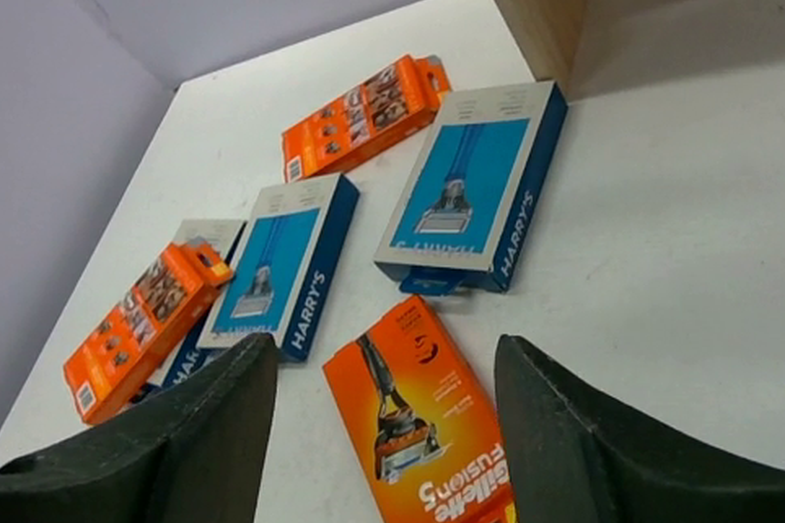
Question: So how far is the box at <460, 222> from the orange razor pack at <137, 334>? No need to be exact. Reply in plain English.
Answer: My estimate is 337 mm.

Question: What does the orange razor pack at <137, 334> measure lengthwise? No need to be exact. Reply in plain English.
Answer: 200 mm or so.

